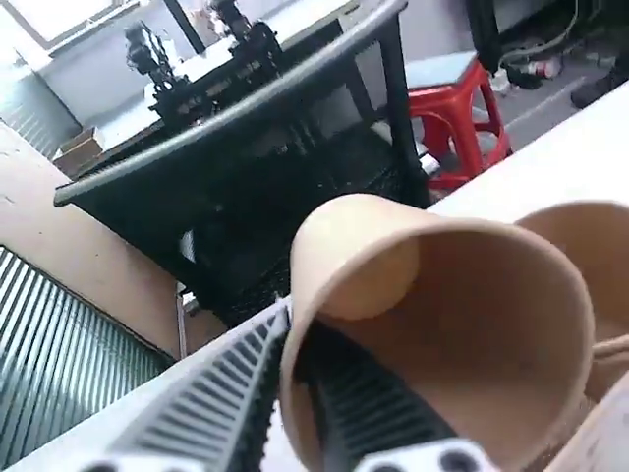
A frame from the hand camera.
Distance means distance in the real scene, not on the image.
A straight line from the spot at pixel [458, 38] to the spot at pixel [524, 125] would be 0.68m long.
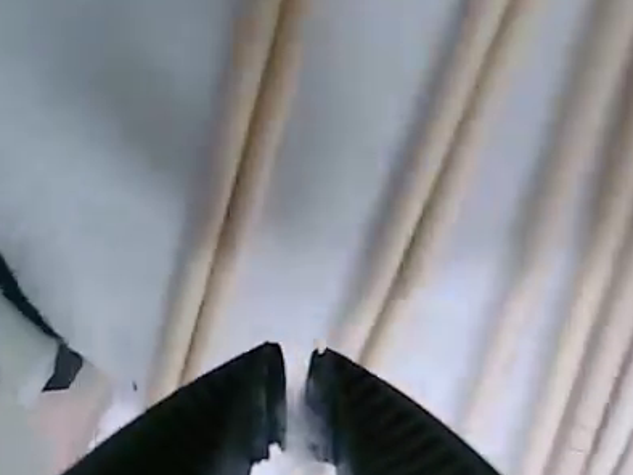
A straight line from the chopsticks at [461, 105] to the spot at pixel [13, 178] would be 0.09m long.
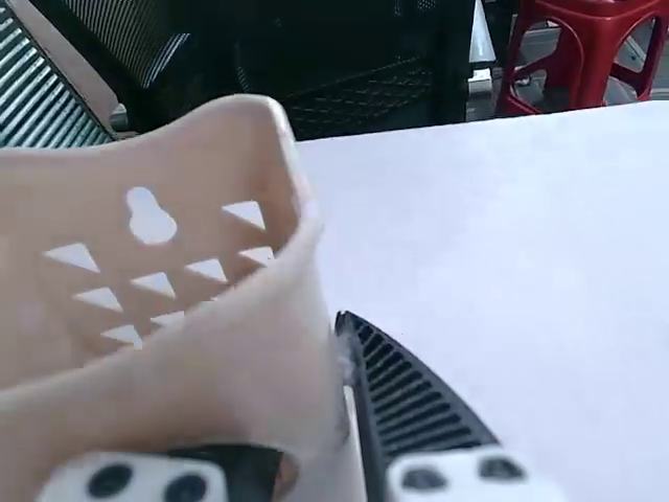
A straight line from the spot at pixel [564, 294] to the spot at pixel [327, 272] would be 0.12m long.
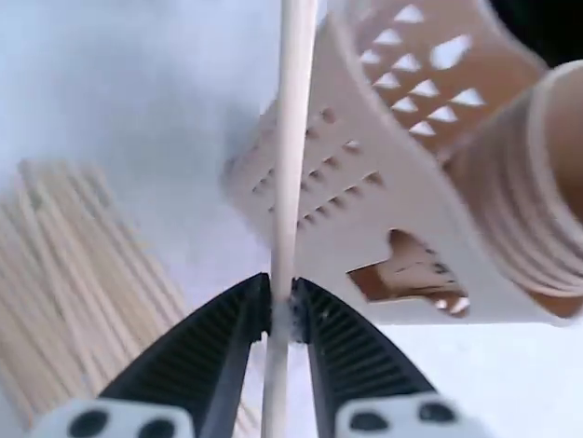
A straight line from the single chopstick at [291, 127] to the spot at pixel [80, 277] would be 0.18m long.
